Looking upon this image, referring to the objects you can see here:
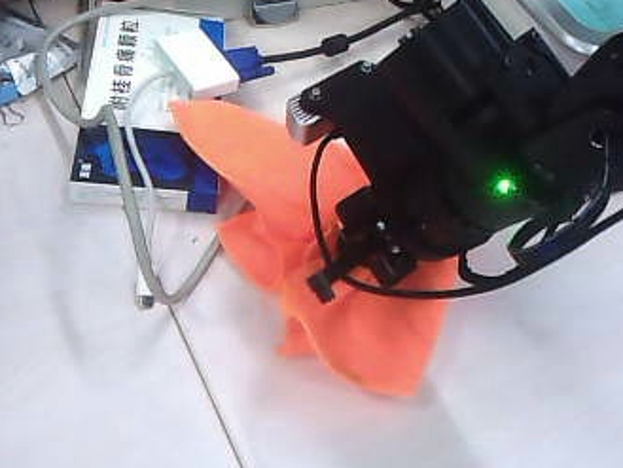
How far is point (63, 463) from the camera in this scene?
480 mm

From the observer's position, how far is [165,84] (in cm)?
63.9

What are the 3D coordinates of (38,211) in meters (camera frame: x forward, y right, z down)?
(0.580, -0.179, -0.016)

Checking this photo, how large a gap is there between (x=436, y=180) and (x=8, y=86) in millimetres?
342

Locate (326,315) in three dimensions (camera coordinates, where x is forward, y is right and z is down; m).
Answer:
(0.537, 0.010, 0.050)

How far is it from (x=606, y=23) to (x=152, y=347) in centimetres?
42.1

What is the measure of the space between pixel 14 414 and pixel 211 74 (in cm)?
27.5

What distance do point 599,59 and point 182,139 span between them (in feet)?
1.051

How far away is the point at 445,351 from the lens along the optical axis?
56.3 cm

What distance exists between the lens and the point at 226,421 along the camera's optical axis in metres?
0.509

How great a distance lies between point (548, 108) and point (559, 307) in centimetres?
24.4

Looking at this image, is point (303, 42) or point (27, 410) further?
point (303, 42)

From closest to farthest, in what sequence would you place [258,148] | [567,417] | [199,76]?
1. [567,417]
2. [258,148]
3. [199,76]

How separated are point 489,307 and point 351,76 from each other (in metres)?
0.204

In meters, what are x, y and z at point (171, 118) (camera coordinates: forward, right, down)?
(0.620, -0.100, -0.083)

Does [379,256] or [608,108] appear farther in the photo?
[379,256]

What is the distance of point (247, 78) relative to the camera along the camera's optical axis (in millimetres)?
657

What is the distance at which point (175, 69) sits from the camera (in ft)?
2.088

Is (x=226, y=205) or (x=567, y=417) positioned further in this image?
(x=226, y=205)

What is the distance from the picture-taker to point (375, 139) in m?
0.477

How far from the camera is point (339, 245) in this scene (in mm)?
507

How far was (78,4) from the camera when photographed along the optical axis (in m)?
0.709

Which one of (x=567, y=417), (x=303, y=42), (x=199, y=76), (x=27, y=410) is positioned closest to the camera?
(x=27, y=410)
